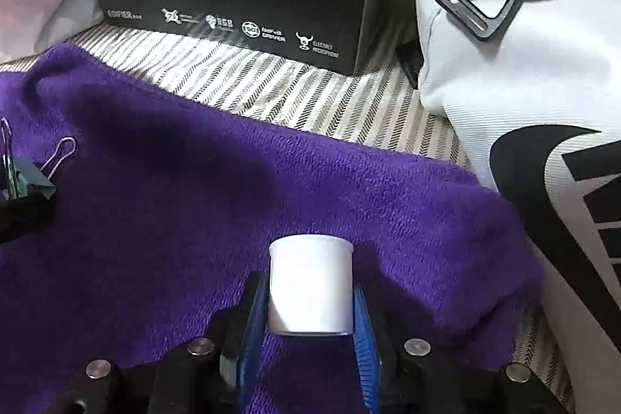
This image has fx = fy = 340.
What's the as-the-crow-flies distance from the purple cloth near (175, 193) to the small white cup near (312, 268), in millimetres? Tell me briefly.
76 millimetres
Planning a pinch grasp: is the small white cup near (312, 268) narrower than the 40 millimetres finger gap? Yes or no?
yes
